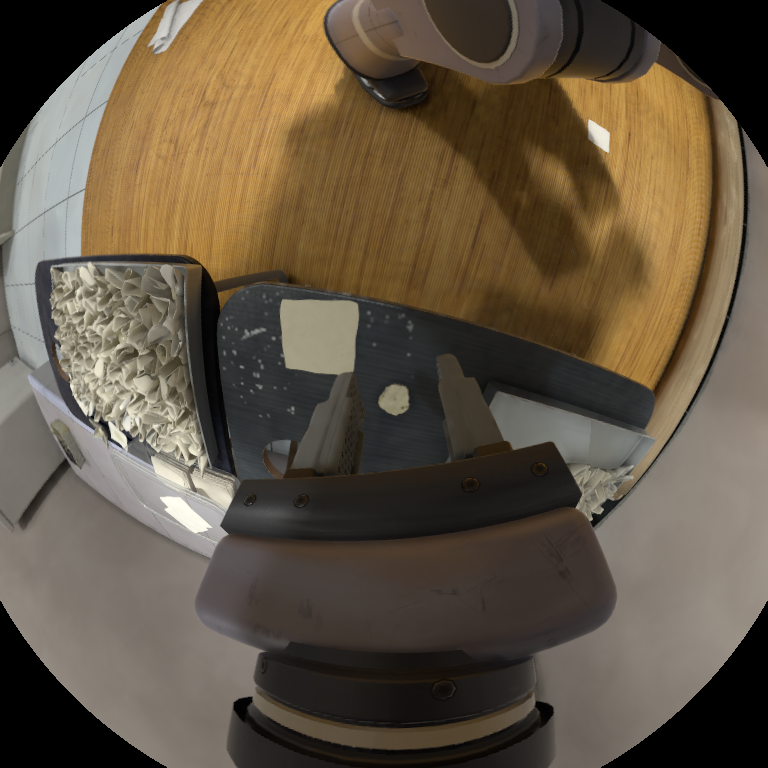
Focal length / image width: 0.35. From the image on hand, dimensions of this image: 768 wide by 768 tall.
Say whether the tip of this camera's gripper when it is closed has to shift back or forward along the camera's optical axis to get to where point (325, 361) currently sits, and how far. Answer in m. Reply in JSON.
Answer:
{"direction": "forward", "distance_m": 0.083}

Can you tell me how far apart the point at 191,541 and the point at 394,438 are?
113.6 centimetres

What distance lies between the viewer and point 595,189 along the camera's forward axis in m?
0.31

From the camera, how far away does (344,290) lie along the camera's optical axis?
0.45 meters

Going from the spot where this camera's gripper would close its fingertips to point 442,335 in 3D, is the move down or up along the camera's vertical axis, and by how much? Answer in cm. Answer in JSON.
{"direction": "up", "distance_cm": 4.2}

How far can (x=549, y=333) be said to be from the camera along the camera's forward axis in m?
0.47

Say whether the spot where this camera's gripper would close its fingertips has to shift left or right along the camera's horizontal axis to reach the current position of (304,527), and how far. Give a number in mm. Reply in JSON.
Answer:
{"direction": "left", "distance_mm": 28}

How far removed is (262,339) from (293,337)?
0.107ft

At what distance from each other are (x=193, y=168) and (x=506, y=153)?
0.60 m

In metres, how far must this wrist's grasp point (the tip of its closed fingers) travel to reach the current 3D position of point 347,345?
0.09

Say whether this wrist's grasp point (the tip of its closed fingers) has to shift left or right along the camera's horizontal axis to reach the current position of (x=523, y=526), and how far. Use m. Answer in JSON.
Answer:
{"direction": "right", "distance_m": 0.020}

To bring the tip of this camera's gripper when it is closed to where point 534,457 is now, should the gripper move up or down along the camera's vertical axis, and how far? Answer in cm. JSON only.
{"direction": "down", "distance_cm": 1.8}

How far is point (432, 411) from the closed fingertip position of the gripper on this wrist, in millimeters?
117

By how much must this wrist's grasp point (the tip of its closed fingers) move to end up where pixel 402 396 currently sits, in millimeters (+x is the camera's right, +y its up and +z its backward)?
(9, -11, -94)

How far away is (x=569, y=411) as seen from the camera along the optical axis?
0.733 feet

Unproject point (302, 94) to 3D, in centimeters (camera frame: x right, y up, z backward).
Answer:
(-14.7, 52.2, -25.4)

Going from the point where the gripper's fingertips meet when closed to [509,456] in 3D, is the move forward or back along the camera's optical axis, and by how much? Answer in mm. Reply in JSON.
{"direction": "back", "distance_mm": 93}

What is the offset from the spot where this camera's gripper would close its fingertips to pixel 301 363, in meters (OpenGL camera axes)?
(-0.085, 0.019, -0.085)

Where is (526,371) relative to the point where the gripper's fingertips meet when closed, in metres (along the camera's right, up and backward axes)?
(0.130, 0.012, -0.080)

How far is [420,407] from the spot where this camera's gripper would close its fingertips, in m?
0.11
